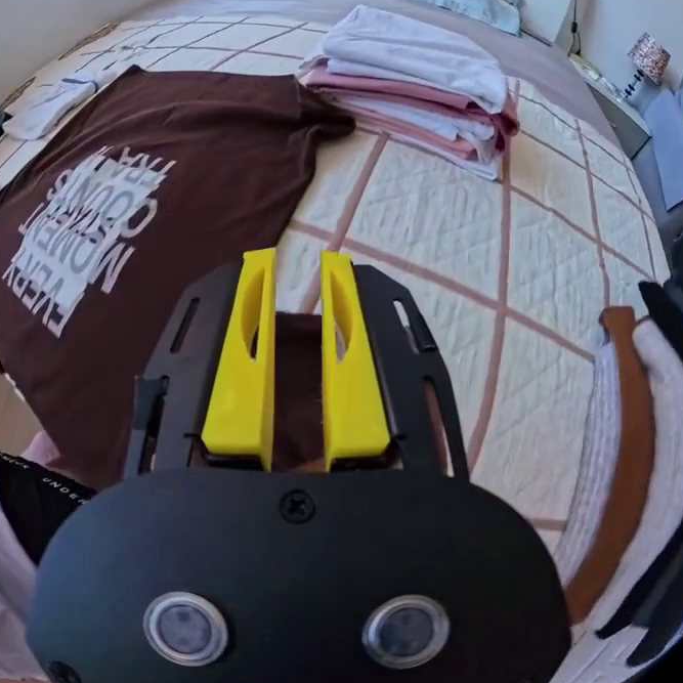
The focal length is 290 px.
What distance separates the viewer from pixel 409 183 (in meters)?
0.307

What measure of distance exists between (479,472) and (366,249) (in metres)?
0.237

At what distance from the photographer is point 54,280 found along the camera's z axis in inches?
8.55

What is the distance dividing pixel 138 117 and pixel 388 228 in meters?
0.429

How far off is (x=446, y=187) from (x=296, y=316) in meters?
0.253

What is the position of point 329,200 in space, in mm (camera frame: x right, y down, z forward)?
(-11, -153, 286)

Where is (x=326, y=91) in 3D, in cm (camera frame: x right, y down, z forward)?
(-1.1, -32.7, 28.6)

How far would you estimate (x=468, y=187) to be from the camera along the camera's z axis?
0.318m

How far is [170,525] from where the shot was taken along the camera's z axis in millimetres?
43

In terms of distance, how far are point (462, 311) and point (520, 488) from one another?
0.185 metres

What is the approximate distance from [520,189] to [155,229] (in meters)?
0.480

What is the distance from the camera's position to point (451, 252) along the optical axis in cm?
28.8

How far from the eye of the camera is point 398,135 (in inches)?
12.86

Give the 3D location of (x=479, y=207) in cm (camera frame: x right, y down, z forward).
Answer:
(17.8, -15.9, 31.2)

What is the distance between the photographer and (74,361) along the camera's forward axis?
208 millimetres

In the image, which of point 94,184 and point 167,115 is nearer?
point 94,184

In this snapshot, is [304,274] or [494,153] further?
[494,153]

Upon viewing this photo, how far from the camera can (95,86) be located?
29.7 centimetres

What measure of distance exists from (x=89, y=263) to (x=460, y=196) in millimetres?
446

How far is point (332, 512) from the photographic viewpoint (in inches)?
1.98
